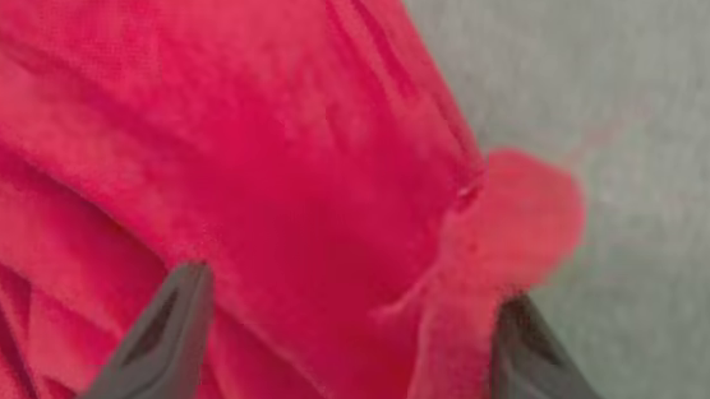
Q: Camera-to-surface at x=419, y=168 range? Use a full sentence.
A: The distance between the lens and the surface at x=419, y=168 is 6.4 inches.
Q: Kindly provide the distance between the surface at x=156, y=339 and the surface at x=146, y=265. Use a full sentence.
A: Measured point to point, the surface at x=156, y=339 and the surface at x=146, y=265 are 2.9 inches apart.
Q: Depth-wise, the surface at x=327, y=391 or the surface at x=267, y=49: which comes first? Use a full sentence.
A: Between the surface at x=327, y=391 and the surface at x=267, y=49, the one more in the foreground is the surface at x=327, y=391.
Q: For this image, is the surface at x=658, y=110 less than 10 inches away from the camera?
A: Yes.
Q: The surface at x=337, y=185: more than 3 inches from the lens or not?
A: Yes.
